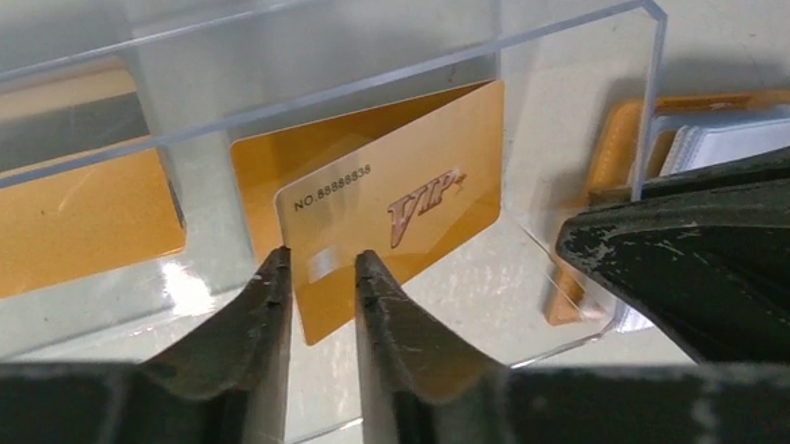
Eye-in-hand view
How far forward until the jaws are level with the golden rectangular credit card @ (403, 197), in mm?
24
Is the gripper to the left of the golden rectangular credit card @ (403, 197) in the image? Reply YES or NO.
YES
